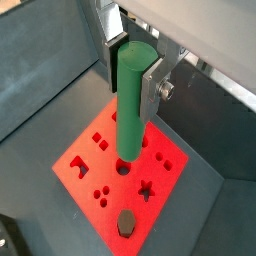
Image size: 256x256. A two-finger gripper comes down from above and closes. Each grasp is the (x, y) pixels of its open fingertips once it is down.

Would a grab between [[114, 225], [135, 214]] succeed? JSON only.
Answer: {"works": true}

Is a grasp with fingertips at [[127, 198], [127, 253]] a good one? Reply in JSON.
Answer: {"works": true}

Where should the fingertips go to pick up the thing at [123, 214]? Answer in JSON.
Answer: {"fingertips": [[112, 220], [139, 228]]}

